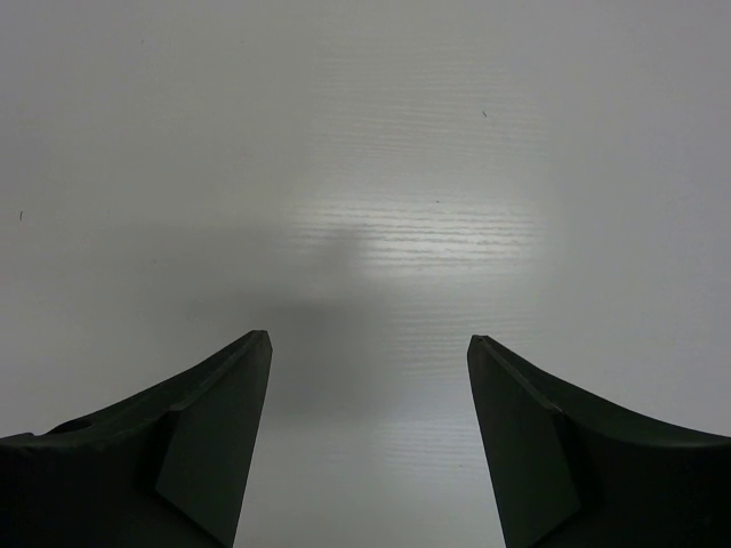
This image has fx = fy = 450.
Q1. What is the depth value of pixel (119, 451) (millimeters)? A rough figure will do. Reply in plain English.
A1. From the viewpoint of this photo, pixel (119, 451) is 62 millimetres away.

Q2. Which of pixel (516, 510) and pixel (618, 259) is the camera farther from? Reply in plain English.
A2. For pixel (516, 510) versus pixel (618, 259), the deeper object is pixel (618, 259).

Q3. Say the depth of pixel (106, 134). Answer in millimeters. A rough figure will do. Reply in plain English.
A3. Measured from the camera, pixel (106, 134) is 270 millimetres away.

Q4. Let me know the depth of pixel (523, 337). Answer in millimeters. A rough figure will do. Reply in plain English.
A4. The camera sees pixel (523, 337) at a depth of 294 millimetres.

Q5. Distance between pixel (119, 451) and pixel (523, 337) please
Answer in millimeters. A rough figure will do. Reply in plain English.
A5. Taking depth into account, pixel (119, 451) and pixel (523, 337) are 268 millimetres apart.

